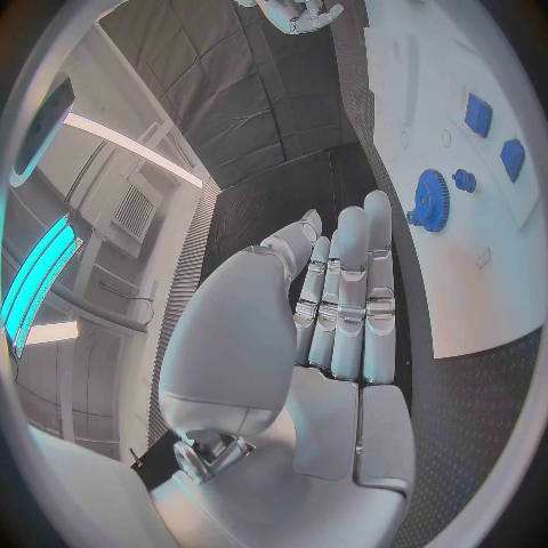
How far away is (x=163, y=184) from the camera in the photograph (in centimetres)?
179.3

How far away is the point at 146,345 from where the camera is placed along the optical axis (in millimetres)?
1216

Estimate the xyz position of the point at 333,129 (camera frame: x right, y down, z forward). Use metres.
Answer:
(0.430, -0.881, 0.922)

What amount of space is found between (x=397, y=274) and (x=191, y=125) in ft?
5.282

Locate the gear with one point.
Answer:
[433, 201]

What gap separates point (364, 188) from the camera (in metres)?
0.776

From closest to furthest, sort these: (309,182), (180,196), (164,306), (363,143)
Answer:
(363,143) → (309,182) → (164,306) → (180,196)

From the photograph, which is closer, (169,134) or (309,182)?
(309,182)

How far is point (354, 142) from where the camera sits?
3.041 ft

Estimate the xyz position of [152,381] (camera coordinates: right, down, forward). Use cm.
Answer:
(-113.6, 78.2, 100.0)

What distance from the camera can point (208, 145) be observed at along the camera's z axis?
1027 mm

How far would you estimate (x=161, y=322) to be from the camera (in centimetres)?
118.3

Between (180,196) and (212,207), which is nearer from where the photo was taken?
(212,207)

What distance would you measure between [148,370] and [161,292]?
26.29 inches

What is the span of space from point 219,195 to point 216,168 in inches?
7.98

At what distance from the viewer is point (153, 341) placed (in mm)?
1203

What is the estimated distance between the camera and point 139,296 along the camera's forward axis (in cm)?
148.2

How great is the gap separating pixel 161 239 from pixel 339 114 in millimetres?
2198
